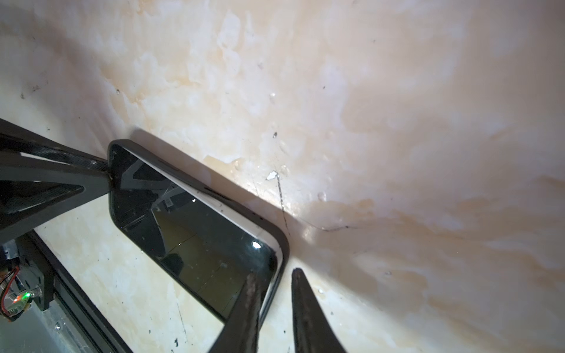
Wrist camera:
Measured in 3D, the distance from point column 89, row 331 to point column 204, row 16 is 0.340 m.
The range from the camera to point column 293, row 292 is 0.081 m.
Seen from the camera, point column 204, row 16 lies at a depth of 0.114 m.
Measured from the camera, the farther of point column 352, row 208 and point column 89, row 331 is point column 89, row 331.
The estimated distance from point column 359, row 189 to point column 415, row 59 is 0.054 m.
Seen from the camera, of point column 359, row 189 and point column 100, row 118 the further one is point column 100, row 118.
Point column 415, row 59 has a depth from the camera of 0.078 m.
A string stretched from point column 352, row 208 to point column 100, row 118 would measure 0.209 m.
